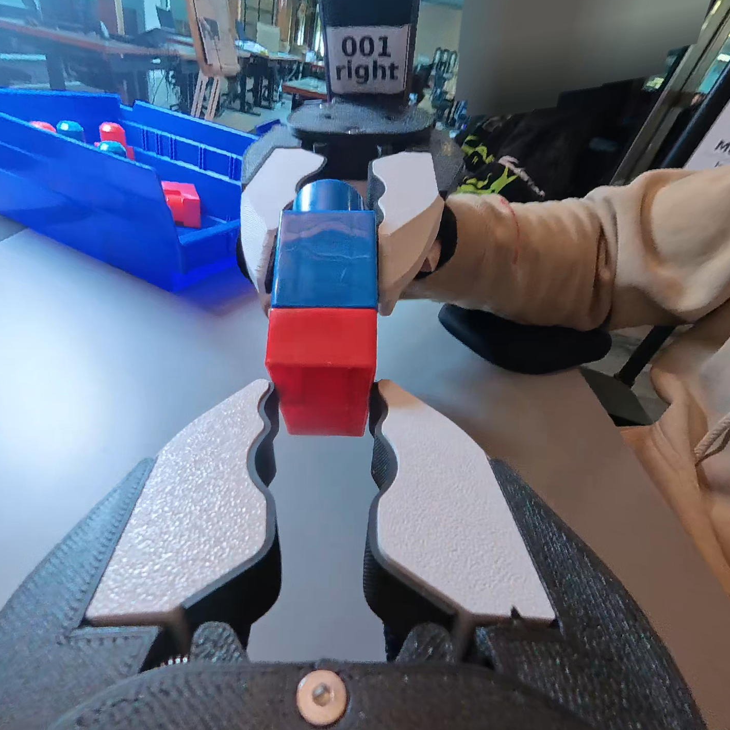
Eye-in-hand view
3D dist the grey table at x=17, y=427 to the red block at x=319, y=347 (inches) = 8
the blue block at x=325, y=256 camera range (inches) = 5
depth order the blue bin at x=70, y=208 vs point x=494, y=438 - farther = blue bin at x=70, y=208
camera-to-red block at x=319, y=347 distance (inches) = 5
measured depth of point x=2, y=512 (inches) = 7
range to the black chair at x=526, y=342 (inches) = 16
sensor-to-grey table at x=17, y=427 distance (inches) = 8
